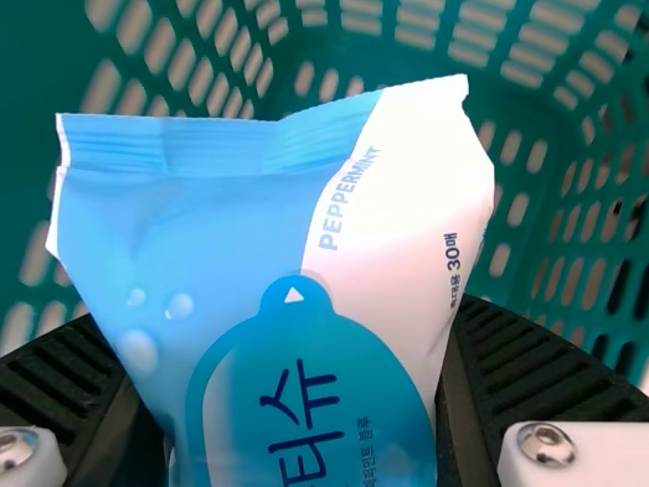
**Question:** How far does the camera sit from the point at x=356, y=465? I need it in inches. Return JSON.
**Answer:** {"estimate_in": 3.5}

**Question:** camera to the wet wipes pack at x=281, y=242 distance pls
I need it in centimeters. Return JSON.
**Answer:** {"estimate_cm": 8.4}

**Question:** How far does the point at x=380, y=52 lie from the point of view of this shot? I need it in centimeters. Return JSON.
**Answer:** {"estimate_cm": 31.8}

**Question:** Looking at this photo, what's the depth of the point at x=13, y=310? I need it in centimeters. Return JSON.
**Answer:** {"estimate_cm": 19.0}

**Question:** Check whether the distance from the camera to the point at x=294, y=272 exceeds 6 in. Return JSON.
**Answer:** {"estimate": false}

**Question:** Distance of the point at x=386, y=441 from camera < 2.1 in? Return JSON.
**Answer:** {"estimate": false}

